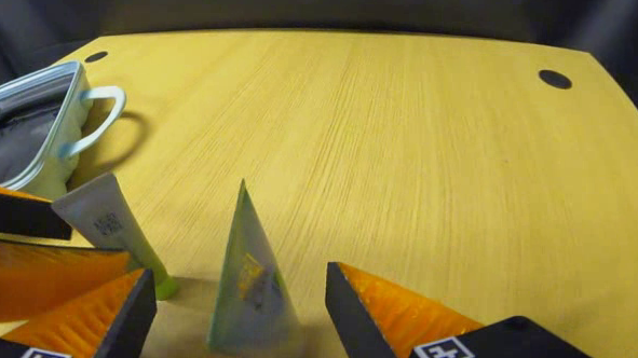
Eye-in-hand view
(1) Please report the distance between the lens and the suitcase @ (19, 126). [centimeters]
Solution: 40 cm
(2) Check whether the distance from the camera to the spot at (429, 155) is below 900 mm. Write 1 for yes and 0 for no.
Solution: 1
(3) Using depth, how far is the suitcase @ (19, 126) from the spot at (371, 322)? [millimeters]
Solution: 589 mm
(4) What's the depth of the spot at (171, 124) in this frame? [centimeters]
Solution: 42 cm
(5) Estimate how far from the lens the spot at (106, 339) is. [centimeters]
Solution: 8 cm
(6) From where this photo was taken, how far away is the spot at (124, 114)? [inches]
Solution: 17 in
